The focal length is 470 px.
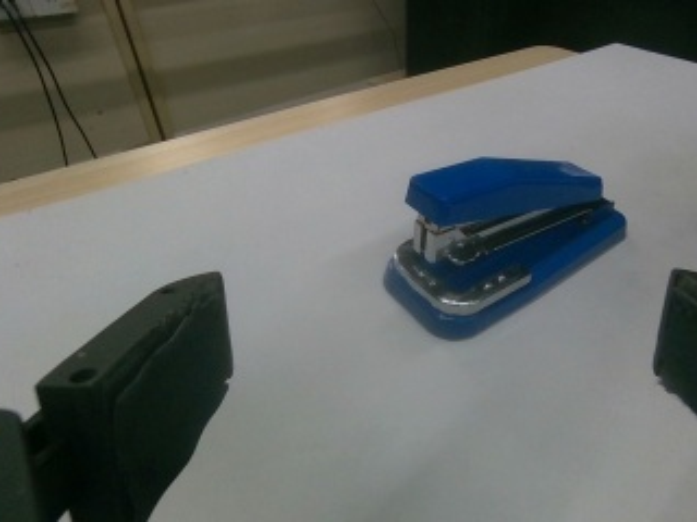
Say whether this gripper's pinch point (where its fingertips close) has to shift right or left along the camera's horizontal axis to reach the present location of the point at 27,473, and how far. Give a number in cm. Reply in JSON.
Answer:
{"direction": "left", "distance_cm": 5.4}

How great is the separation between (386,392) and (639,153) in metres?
0.267

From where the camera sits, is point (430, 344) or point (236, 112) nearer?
point (430, 344)

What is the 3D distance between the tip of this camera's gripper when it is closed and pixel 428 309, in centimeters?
9.2

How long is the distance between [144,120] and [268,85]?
37.7cm

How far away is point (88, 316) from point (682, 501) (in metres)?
0.247

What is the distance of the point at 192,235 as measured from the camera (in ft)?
0.892

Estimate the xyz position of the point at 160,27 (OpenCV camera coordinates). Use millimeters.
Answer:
(-480, -602, 1260)

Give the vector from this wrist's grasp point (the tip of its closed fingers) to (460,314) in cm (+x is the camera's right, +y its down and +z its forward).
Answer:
(2.7, 1.5, 8.4)

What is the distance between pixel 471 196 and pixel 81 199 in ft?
0.810

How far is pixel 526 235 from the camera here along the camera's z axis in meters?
0.215

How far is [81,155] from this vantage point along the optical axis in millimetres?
1256

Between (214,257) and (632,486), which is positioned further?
(214,257)

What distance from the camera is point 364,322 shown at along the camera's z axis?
21.1 centimetres

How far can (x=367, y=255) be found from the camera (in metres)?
0.248

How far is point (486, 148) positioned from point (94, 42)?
3.929ft

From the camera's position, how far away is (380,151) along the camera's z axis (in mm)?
339

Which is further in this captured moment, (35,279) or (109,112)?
(109,112)

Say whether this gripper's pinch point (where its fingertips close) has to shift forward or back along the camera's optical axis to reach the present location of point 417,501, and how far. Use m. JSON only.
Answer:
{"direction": "forward", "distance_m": 0.038}

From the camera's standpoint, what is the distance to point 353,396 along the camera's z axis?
182 mm

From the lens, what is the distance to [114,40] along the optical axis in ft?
3.989

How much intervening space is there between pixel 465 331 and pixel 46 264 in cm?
21.6

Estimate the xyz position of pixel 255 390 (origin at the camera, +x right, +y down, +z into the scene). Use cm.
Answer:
(-3.5, 5.0, 18.8)

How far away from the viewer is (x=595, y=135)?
34.2cm

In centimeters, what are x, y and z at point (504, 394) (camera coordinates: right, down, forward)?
(6.0, 5.2, 17.7)

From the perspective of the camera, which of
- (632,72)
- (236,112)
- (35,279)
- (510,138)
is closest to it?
(35,279)

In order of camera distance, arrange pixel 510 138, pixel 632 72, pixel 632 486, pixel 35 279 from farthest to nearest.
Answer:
pixel 632 72 → pixel 510 138 → pixel 35 279 → pixel 632 486
